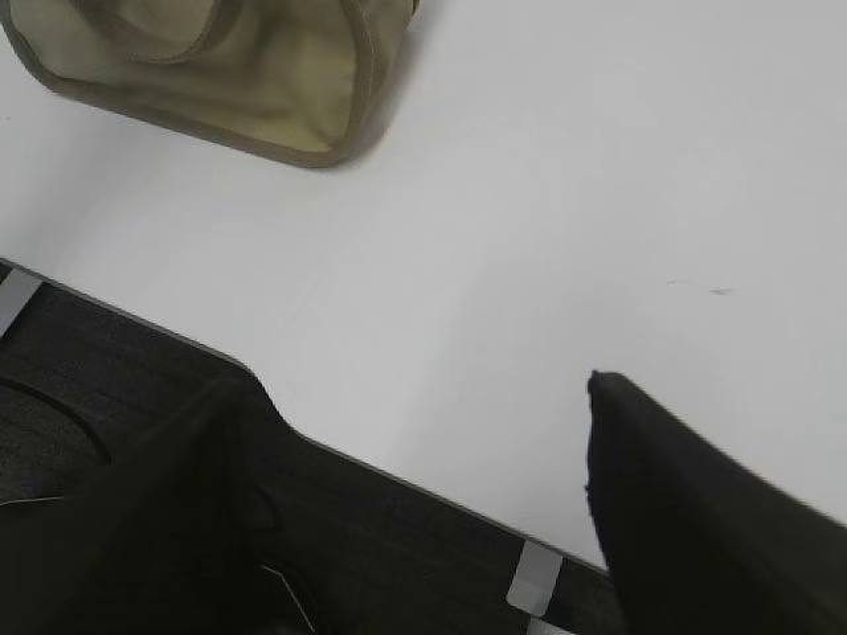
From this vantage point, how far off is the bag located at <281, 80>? 39 centimeters
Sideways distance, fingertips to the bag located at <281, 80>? left 8 centimeters
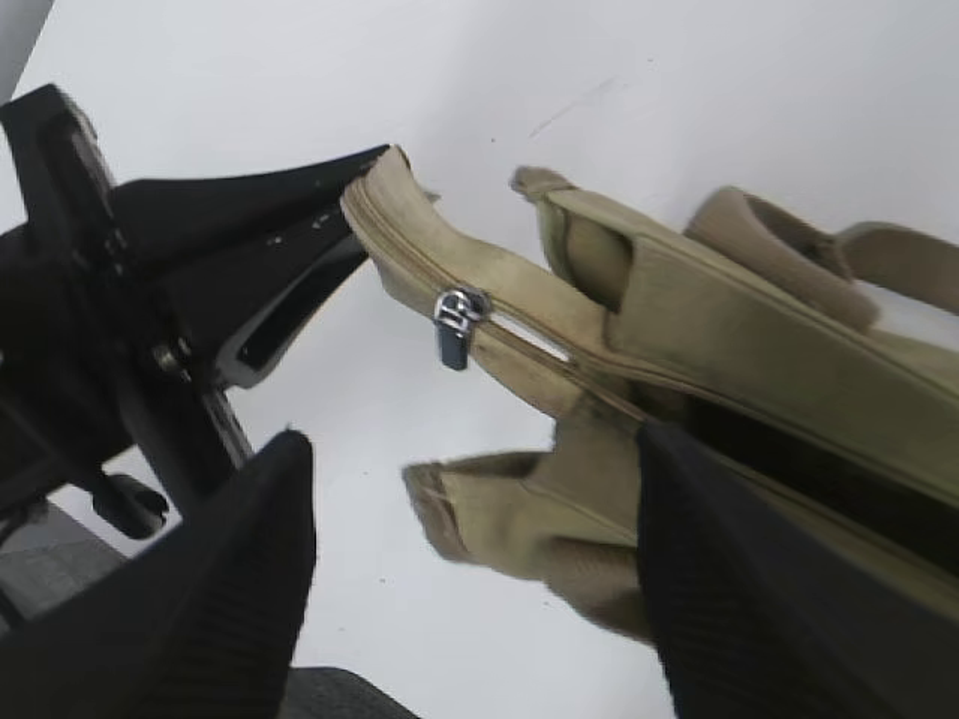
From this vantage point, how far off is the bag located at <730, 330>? 15 centimeters
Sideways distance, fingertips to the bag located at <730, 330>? right 5 centimeters
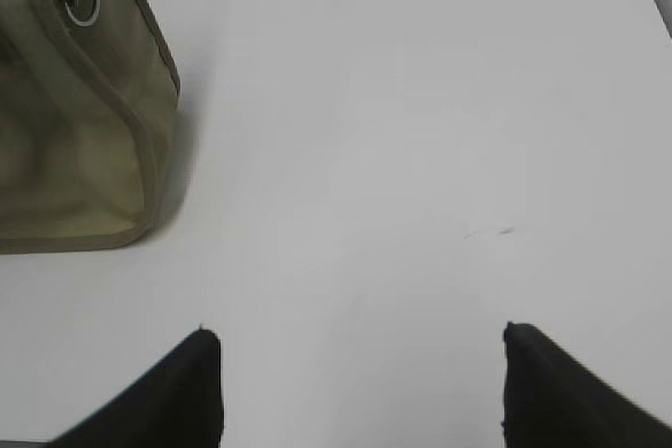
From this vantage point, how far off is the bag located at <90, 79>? 30 centimeters
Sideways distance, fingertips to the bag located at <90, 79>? left 14 centimeters
